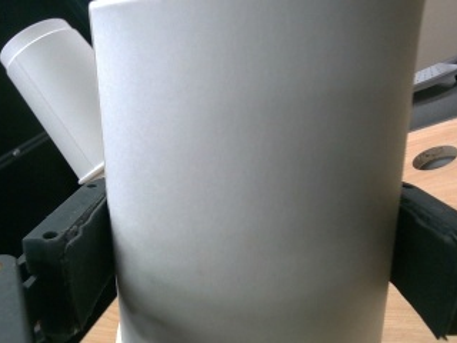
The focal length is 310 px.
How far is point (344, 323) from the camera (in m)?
0.070
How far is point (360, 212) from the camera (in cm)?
6.3
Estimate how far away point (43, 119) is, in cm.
23.7
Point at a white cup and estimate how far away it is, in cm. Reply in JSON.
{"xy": [254, 89], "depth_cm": 5.3}
